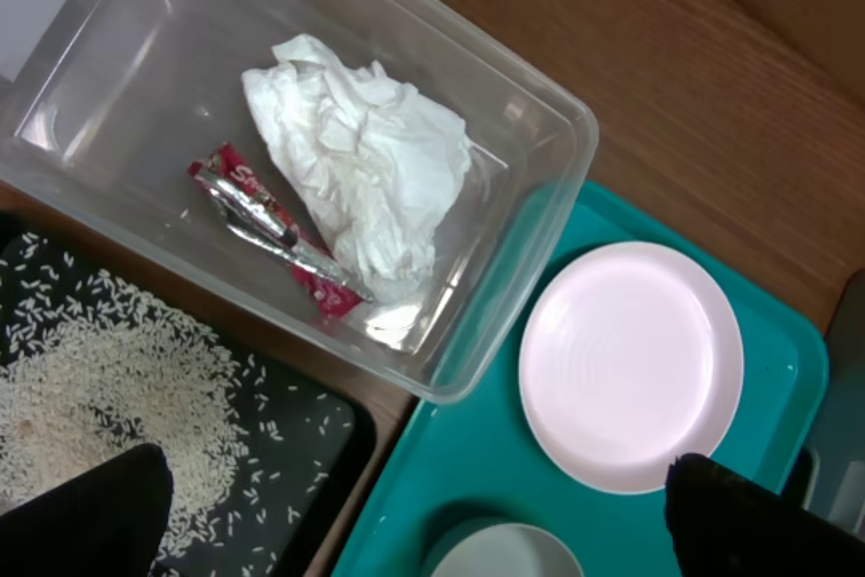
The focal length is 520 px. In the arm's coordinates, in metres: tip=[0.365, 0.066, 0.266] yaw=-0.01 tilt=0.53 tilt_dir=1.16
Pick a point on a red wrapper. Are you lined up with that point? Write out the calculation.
Red wrapper: at (335, 298)
Spot straight below the gripper: (344, 364)
Offset right in the picture ≈ 0.001 m
Offset up in the picture ≈ 0.033 m
Picture right, in the arm's axes = (cos(yaw), sin(yaw)) = (cos(-0.01), sin(-0.01)) = (1.000, -0.010)
Picture up, in the arm's axes = (-sin(yaw), cos(yaw)) = (0.010, 1.000)
Move = offset right × picture right + offset up × picture up = 0.001 × (1.000, -0.010) + 0.033 × (0.010, 1.000) = (0.001, 0.033) m
Target = tip + move = (0.365, 0.066) + (0.001, 0.033) = (0.366, 0.099) m
Distance to move = √(0.001² + 0.033²) = 0.033 m
Lined up (within 0.02 m)? 0.033 ≥ 0.02, so no
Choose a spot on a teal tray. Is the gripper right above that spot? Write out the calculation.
Teal tray: at (471, 470)
Spot straight below the gripper: (344, 364)
Offset right in the picture ≈ 0.101 m
Offset up in the picture ≈ -0.090 m
Picture right, in the arm's axes = (cos(yaw), sin(yaw)) = (cos(-0.01), sin(-0.01)) = (1.000, -0.010)
Picture up, in the arm's axes = (-sin(yaw), cos(yaw)) = (0.010, 1.000)
Move = offset right × picture right + offset up × picture up = 0.101 × (1.000, -0.010) + (-0.090) × (0.010, 1.000) = (0.100, -0.091) m
Target = tip + move = (0.365, 0.066) + (0.100, -0.091) = (0.465, -0.025) m
Distance to move = √(0.100² + (-0.091)²) = 0.135 m
Lined up (within 0.02 m)? 0.135 ≥ 0.02, so no
